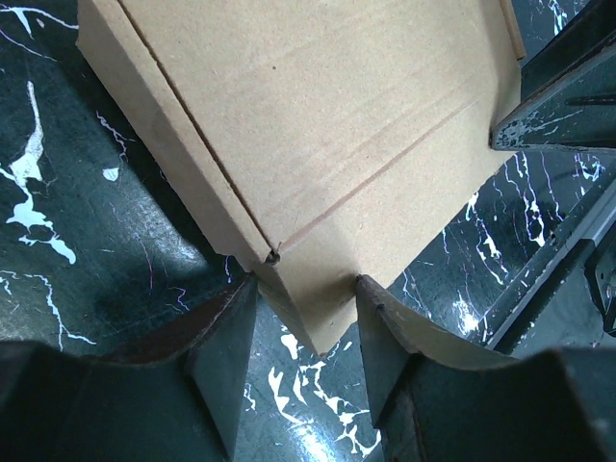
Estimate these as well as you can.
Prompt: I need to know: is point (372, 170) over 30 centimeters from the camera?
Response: No

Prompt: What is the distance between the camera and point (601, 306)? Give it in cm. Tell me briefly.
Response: 35.5 centimeters.

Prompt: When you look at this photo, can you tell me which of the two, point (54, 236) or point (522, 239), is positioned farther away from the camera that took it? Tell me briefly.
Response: I think point (522, 239).

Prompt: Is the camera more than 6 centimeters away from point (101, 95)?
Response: Yes

